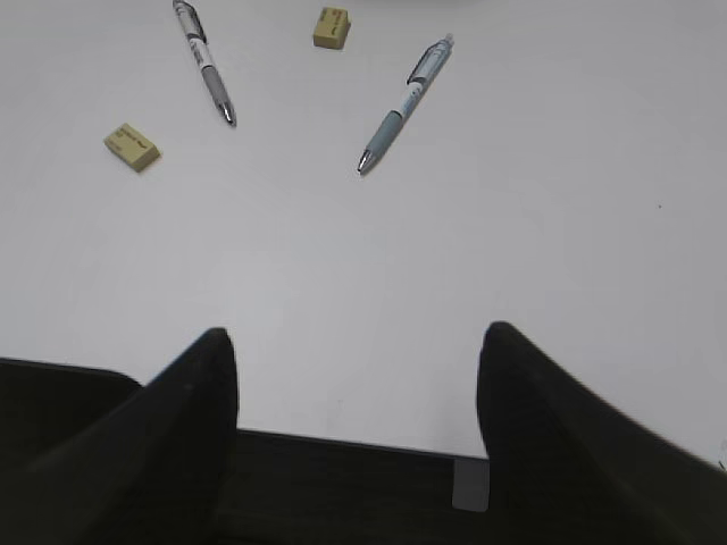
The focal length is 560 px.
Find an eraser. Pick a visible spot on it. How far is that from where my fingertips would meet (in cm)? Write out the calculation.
Where the fingertips would meet: pixel (360, 367), depth ≈ 12.1 cm
Eraser: pixel (127, 142), depth ≈ 38.8 cm
Forward = object depth - fingertip depth = 38.8 - 12.1 = 26.7 cm
Right of the fingertips ≈ -16.3 cm
Down from the fingertips ≈ -10.1 cm
Straight-line distance = √(forward² + right² + down²) = √(26.7² + (-16.3)² + (-10.1)²) = 32.9 cm
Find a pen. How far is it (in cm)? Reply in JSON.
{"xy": [437, 53], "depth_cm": 42.7}
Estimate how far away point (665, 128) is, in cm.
40.0
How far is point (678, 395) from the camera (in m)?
0.317
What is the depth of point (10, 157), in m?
0.397
